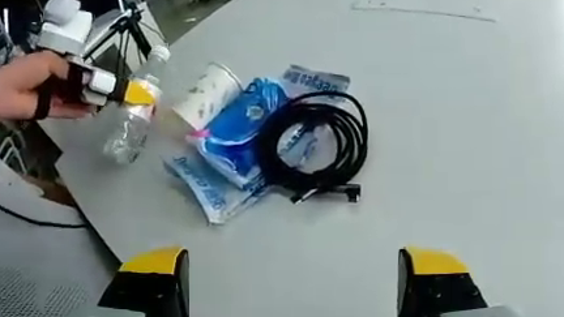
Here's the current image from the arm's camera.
To move the white paper cup onto the spot of the bottle seen at x=123, y=146 by the shortest path, which way does it go in the image, right or left?
Answer: Left
Turn the image a quarter turn anticlockwise: which of the bottle seen at x=123, y=146 or the white paper cup is then nearer the left-hand edge?
Answer: The white paper cup
Pulling a string tight with the white paper cup as the anchor and the bottle seen at x=123, y=146 as the far end, which way does it stretch in the image, left or right?
Answer: Left
